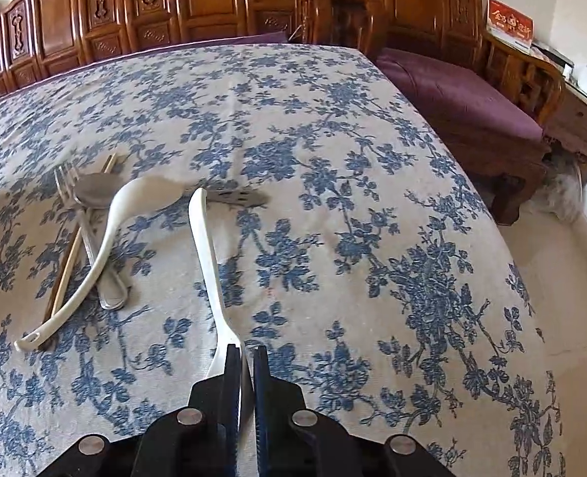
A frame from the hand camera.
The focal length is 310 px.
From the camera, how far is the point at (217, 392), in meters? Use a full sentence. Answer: From where the picture was taken, the point at (217, 392) is about 0.085 meters away.
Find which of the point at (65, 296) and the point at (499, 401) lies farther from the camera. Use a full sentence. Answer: Of the point at (65, 296) and the point at (499, 401), the more distant from the viewpoint is the point at (65, 296).
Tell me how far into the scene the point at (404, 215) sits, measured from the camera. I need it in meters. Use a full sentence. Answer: From the viewpoint of this photo, the point at (404, 215) is 0.239 meters away.
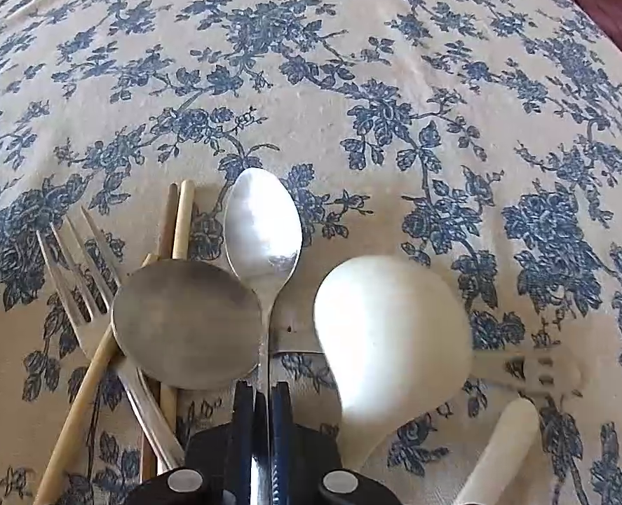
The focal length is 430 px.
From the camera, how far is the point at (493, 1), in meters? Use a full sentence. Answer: From where the picture was taken, the point at (493, 1) is about 0.311 meters away.
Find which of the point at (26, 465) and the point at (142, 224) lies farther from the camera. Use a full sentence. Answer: Of the point at (26, 465) and the point at (142, 224), the more distant from the viewpoint is the point at (142, 224).
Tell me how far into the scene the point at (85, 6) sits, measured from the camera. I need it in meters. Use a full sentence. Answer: From the viewpoint of this photo, the point at (85, 6) is 0.285 meters away.
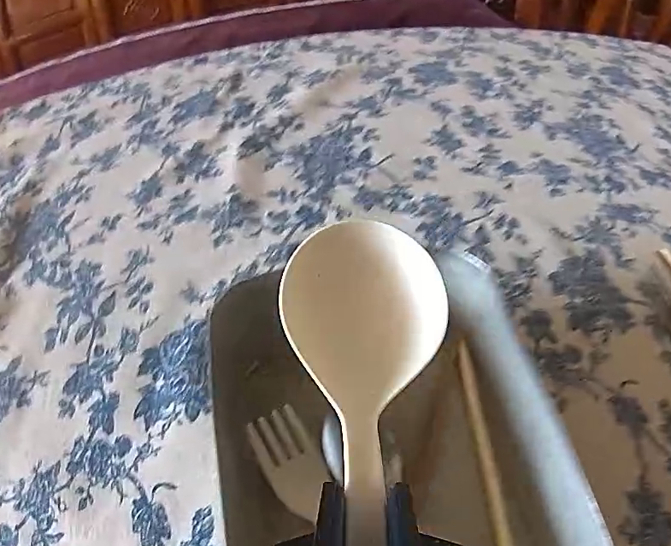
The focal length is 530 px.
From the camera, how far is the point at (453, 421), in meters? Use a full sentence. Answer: From where the picture was taken, the point at (453, 421) is about 0.230 meters away.
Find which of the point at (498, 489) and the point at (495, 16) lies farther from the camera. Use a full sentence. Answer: Of the point at (498, 489) and the point at (495, 16), the more distant from the viewpoint is the point at (495, 16).
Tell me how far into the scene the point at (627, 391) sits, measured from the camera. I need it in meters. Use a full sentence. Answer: From the viewpoint of this photo, the point at (627, 391) is 0.235 meters away.
